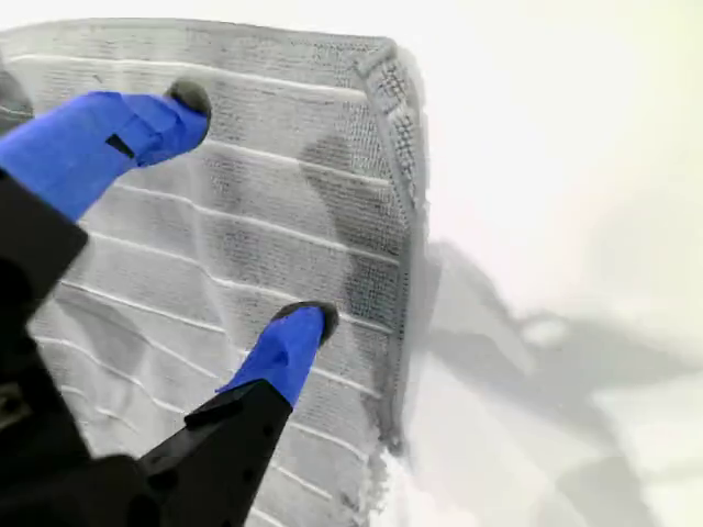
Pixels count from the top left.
### Checking: how far is the point at (523,485) from my camera right now? Tell me briefly.
0.156m, roughly.

### What's the depth to the point at (516,384)? Tell me briefly.
0.147m, roughly.

### What's the camera depth reading for the point at (406,188)? Tell me briefly.
Roughly 0.137m.

